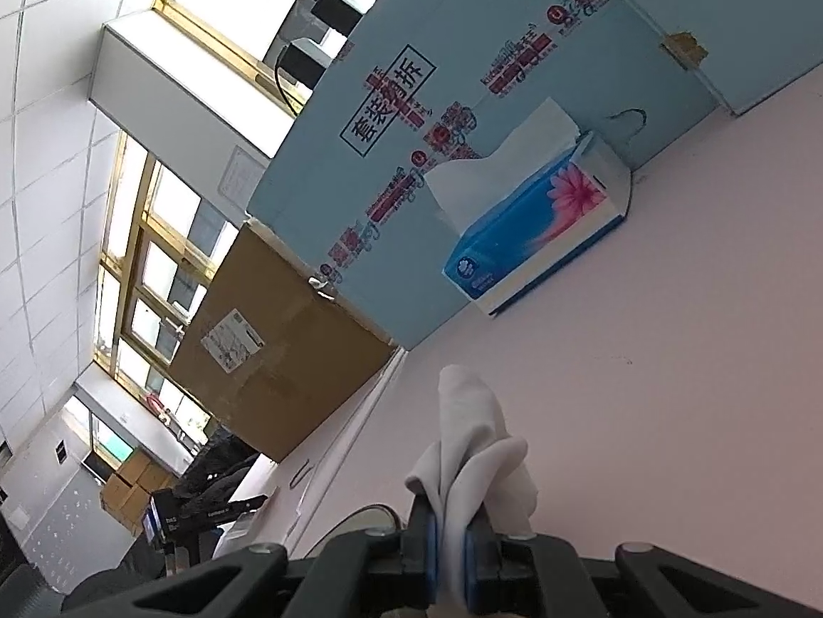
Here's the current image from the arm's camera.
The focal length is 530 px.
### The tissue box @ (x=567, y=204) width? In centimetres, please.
6.8

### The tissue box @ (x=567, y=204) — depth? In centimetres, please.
36.6

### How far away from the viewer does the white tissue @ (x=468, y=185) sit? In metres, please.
0.454

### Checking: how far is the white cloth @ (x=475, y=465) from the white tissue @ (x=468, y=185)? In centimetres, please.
37.6

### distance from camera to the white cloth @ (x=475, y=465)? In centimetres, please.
13.4

